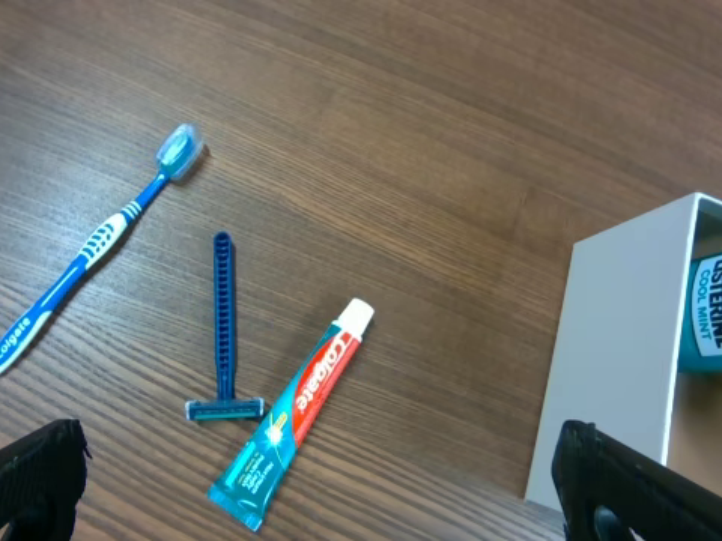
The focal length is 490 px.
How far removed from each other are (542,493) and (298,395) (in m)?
0.161

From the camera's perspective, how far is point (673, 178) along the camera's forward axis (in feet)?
1.368

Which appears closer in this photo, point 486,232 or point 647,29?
point 486,232

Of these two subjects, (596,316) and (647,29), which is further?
(647,29)

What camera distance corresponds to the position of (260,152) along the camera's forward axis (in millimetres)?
333

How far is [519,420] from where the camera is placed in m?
0.331

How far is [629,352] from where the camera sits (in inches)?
10.99

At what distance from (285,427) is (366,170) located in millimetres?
183

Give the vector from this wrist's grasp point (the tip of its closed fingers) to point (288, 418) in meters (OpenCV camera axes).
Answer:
(-0.034, 0.051, 0.184)

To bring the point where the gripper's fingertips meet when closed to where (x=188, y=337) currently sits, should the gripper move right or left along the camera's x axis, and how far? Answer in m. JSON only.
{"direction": "left", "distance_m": 0.097}

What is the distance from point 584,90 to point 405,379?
0.940ft

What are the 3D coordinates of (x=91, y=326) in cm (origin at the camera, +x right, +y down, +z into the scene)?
(-16.1, 3.4, 27.8)

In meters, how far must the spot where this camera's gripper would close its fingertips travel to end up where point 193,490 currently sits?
0.217

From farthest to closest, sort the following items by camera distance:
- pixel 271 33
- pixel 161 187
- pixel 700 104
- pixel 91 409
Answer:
1. pixel 700 104
2. pixel 271 33
3. pixel 161 187
4. pixel 91 409

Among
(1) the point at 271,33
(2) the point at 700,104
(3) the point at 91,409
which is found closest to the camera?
(3) the point at 91,409

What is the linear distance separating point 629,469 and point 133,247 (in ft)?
0.949

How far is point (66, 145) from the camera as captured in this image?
0.986ft

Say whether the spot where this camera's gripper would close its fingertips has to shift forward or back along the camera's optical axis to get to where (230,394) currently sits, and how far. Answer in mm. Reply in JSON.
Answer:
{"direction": "forward", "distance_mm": 191}

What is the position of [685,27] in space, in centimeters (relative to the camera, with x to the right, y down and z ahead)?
(29.4, -22.1, 46.5)

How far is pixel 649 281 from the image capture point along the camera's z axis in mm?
285

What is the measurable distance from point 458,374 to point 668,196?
9.42 inches

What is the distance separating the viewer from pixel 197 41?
34.2 centimetres

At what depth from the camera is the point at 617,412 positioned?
0.886 feet

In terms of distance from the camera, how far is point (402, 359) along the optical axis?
32.1cm

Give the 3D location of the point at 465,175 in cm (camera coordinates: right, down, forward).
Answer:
(7.6, -7.1, 36.9)

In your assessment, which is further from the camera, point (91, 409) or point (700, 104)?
point (700, 104)

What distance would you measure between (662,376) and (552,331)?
0.343ft
